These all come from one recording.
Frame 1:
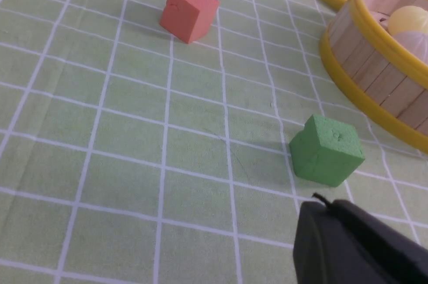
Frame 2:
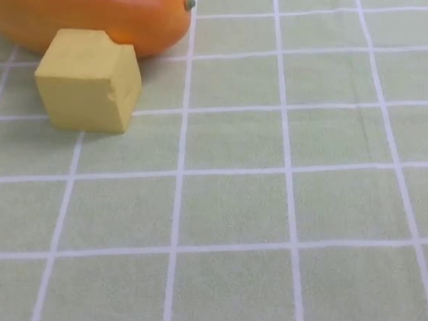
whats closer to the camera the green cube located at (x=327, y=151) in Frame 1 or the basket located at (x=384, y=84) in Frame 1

The green cube.

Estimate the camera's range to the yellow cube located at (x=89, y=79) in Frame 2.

28.6 cm.

